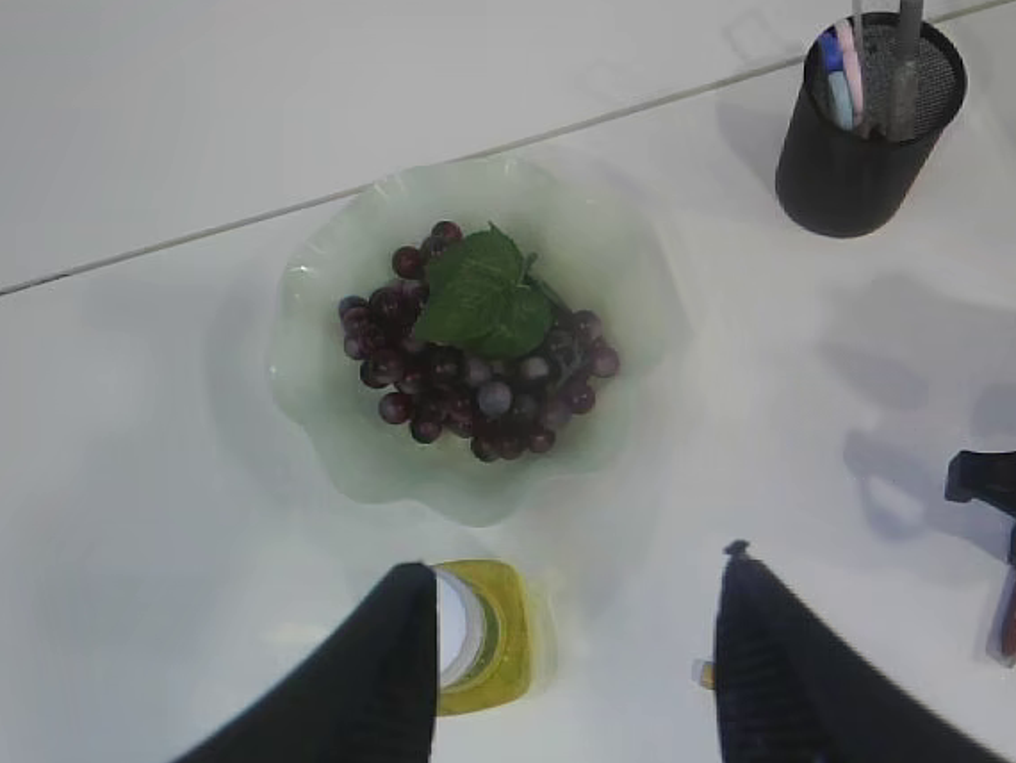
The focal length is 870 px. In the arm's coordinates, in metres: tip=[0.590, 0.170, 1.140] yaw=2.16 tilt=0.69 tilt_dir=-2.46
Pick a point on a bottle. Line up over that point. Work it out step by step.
Bottle: pixel (476, 633)
Where the gripper would land: (611, 674)
Gap right in the image ≈ -0.044 m
Gap up in the image ≈ 0.009 m
Image right, in the arm's axes = (cos(yaw), sin(yaw)) = (cos(2.16), sin(2.16)) = (-0.556, 0.831)
Image up, in the arm's axes = (-sin(yaw), cos(yaw)) = (-0.831, -0.556)
Move = gap right × image right + gap up × image up = -0.044 × (-0.556, 0.831) + 0.009 × (-0.831, -0.556) = (0.017, -0.042) m
Goal = tip + move = (0.590, 0.170) + (0.017, -0.042) = (0.607, 0.128) m
Length of the move = √(0.017² + (-0.042)²) = 0.045 m
Lined up already (within 0.02 m)? 0.045 ≥ 0.02, so no
